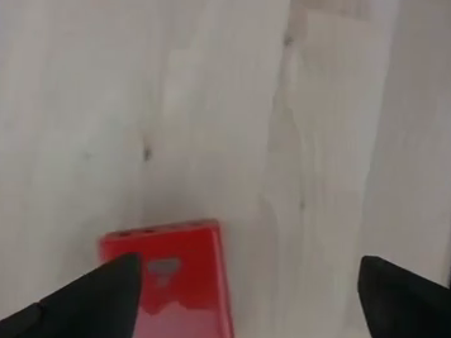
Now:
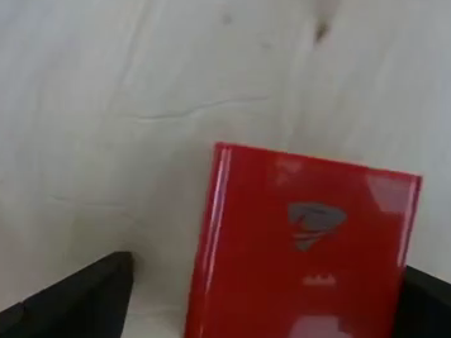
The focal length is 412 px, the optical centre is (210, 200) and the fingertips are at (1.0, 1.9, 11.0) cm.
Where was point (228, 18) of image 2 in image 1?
[87, 155]
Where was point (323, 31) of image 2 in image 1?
[149, 153]
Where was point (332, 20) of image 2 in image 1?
[153, 146]
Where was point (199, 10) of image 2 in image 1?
[69, 154]
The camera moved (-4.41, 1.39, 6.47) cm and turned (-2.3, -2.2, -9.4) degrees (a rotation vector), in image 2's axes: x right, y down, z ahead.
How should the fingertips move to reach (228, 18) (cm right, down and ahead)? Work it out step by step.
Match in image 1: (87, 155)
Lens distortion: small
With the camera's turn undone = (87, 155) rotated by (2.3, 2.2, 9.4) degrees = (114, 121)
Disparity in x = 114 - 228 = -114 px
Pixels from centre = 114 - 210 = -96 px
Depth = (focal length * move right - pixels from centre * move ahead) / disparity = (412 * (-4.41) - (-96) * 6.47) / (-114) = (-1816.92 - (-621.12)) / (-114) = -1195.8 / (-114) = 10.5 cm
Right of the camera = (x - centre x) * depth / focal length = (228 - 210) * 10.5 / 412 = 0.5 cm
Down from the camera = (y - centre y) * depth / focal length = (18 - 200) * 10.5 / 412 = -4.6 cm
Offset = (right, down, depth) - fingertips = (0.5, -4.6, 10.5) - (1.0, 1.9, 11.0) = (-0.5, -6.5, -0.5) cm
Would closing now pinch that exact spot? no
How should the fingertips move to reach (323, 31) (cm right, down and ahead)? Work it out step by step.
Match in image 1: (149, 153)
Lens distortion: small
With the camera's turn undone = (149, 153) rotated by (2.3, 2.2, 9.4) degrees = (175, 128)
Disparity in x = 175 - 323 = -148 px
Pixels from centre = 175 - 210 = -35 px
Depth = (focal length * move right - pixels from centre * move ahead) / disparity = (412 * (-4.41) - (-35) * 6.47) / (-148) = (-1816.92 - (-226.45)) / (-148) = -1590.47 / (-148) = 10.7 cm
Right of the camera = (x - centre x) * depth / focal length = (323 - 210) * 10.7 / 412 = 2.9 cm
Down from the camera = (y - centre y) * depth / focal length = (31 - 200) * 10.7 / 412 = -4.4 cm
Offset = (right, down, depth) - fingertips = (2.9, -4.4, 10.7) - (1.0, 1.9, 11.0) = (1.9, -6.3, -0.3) cm
Would closing now pinch that exact spot? no
